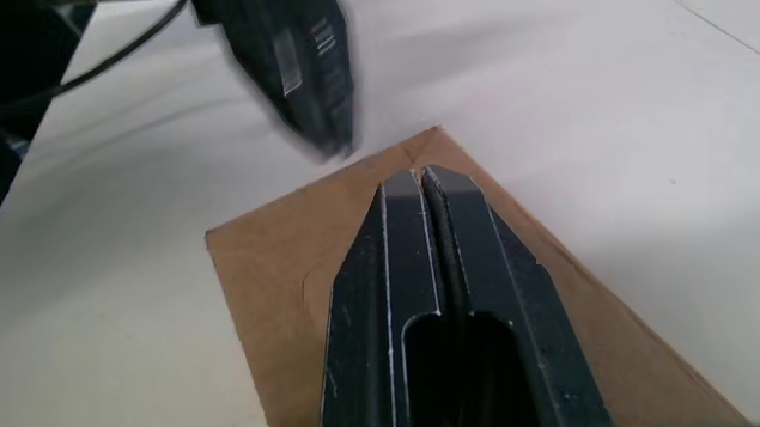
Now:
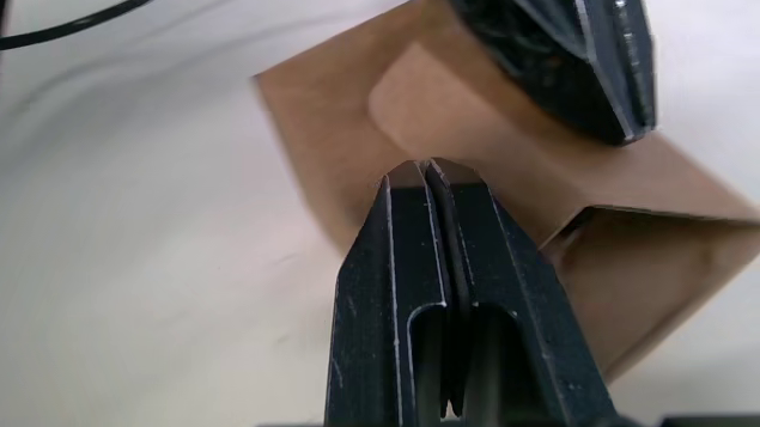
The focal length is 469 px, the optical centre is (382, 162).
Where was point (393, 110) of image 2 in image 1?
hidden
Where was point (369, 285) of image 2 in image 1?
on the gripper
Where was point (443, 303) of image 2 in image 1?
on the gripper
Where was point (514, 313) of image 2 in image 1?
on the gripper
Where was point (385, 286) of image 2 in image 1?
on the gripper
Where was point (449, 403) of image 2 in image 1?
on the gripper
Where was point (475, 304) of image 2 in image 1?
on the gripper
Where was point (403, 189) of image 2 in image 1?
on the gripper
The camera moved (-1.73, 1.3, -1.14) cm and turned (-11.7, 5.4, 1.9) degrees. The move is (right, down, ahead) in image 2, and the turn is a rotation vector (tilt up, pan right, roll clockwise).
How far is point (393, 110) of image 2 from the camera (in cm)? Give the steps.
Match in image 1: hidden, so can't triangulate
Depth by eye ≈ 11.6 cm
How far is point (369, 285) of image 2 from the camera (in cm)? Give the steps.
Match in image 1: it moves with the camera, so can't triangulate
Depth by eye ≈ 6.3 cm
